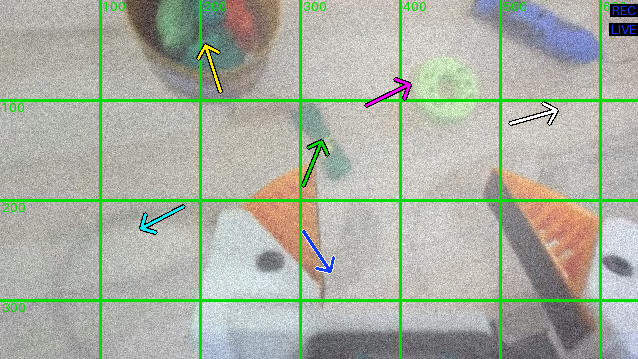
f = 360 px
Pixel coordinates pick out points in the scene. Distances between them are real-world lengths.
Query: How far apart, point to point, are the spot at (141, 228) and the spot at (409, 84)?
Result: 39.5 cm
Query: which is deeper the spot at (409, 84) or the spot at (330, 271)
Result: the spot at (409, 84)
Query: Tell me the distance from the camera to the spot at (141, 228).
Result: 38.5 cm
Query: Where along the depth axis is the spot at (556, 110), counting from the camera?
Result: 57.7 cm
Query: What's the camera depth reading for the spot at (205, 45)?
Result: 36.3 cm
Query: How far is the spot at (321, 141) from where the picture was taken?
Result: 43.9 cm
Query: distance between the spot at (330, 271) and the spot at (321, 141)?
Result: 15.5 cm
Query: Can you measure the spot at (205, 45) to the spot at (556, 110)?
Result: 53.8 cm
